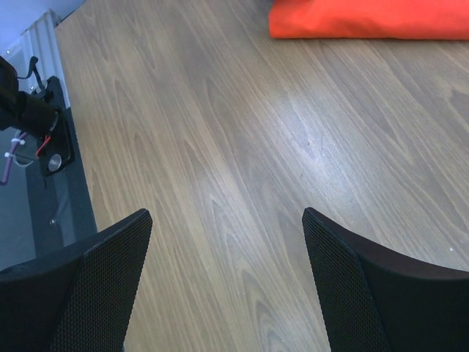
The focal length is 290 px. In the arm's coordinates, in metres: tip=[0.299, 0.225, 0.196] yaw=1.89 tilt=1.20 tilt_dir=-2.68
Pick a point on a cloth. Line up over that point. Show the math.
Cloth: pixel (294, 18)
Going straight down, the gripper lands at: (290, 241)
Gap right in the picture ~ 0.029 m
Gap up in the picture ~ 0.261 m
Picture right, in the arm's axes = (cos(yaw), sin(yaw)) = (cos(1.89), sin(1.89)) = (-0.314, 0.949)
Picture up, in the arm's axes = (-sin(yaw), cos(yaw)) = (-0.949, -0.314)
Move = gap right * picture right + gap up * picture up = 0.029 * (-0.314, 0.949) + 0.261 * (-0.949, -0.314) = (-0.257, -0.054) m
Target = tip + move = (0.299, 0.225) + (-0.257, -0.054) = (0.042, 0.171) m
Distance to move = sqrt((-0.257)**2 + (-0.054)**2) = 0.263 m
Lined up to begin with (within 0.02 m)? 0.263 >= 0.02, so no
